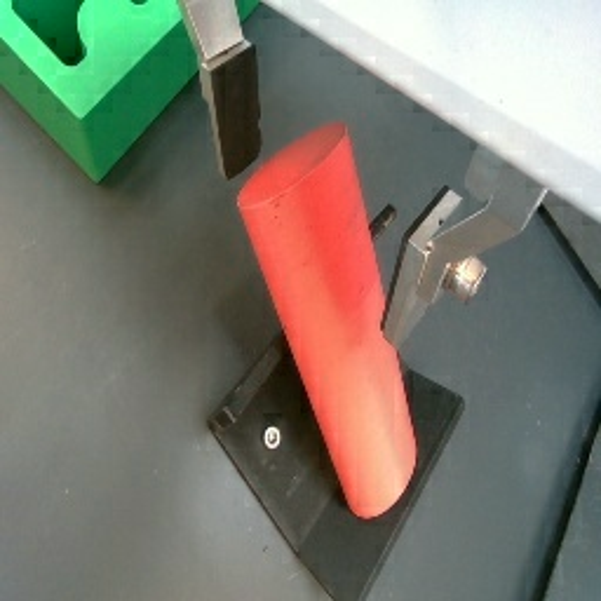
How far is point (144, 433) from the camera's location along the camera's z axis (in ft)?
0.667

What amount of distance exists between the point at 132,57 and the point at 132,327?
0.366 ft

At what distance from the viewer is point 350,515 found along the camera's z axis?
211 millimetres

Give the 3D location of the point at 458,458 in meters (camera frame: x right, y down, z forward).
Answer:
(0.120, 0.087, 0.265)

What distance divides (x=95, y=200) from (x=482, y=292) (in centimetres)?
29.6

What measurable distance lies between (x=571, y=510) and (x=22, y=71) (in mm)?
419

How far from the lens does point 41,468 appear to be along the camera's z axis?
0.605 feet

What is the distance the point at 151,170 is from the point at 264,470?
6.26 inches

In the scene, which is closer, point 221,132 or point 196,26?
point 196,26

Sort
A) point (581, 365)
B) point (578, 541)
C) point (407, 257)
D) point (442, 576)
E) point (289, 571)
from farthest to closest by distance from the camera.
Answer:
point (581, 365), point (578, 541), point (442, 576), point (289, 571), point (407, 257)

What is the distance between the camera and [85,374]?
20.0cm

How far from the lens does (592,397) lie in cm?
32.2

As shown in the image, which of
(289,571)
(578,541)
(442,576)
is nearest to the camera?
(289,571)

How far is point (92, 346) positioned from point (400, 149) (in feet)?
0.846

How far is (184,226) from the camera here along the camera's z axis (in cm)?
23.6

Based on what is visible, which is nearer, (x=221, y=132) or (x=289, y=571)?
(x=221, y=132)

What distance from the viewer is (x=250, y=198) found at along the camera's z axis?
13.5cm

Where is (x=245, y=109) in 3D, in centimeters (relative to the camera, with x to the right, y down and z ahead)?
(-1.9, -5.7, 14.4)

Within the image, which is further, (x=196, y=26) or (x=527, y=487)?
(x=527, y=487)

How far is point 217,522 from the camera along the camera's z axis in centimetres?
20.5

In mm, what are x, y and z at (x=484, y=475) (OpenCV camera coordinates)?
(141, 97, 269)

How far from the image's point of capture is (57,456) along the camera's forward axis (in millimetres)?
188

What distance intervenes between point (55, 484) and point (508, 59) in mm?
225
